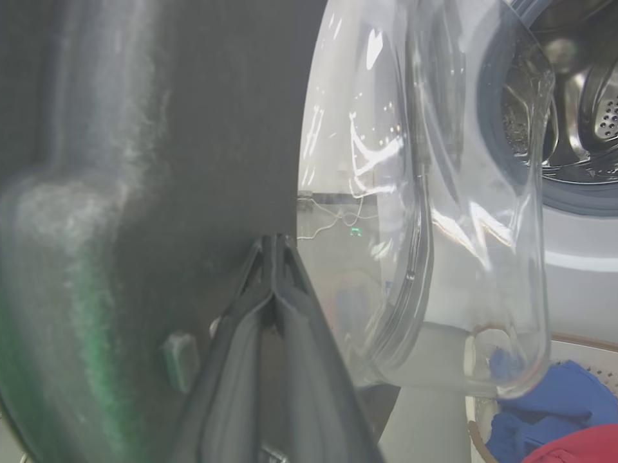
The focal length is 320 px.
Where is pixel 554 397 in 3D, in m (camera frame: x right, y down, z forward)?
(0.331, 0.225, 0.437)

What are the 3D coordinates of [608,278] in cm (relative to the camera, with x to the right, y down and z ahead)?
(43.4, 6.9, 46.9)

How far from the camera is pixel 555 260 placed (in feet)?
1.611

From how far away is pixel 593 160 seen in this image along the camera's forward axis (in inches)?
28.27

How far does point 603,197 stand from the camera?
1.430 feet

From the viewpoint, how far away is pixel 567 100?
2.261 ft

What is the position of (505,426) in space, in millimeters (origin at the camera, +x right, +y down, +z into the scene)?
(279, 278, 463)

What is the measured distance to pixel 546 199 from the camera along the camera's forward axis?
18.18 inches

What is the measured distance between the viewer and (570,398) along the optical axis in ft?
1.388

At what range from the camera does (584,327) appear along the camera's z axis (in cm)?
52.5

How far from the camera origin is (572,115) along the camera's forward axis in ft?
2.300

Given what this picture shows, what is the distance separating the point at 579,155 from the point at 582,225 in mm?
404

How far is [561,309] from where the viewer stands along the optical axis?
1.713 ft

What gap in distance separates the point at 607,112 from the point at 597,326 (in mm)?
473
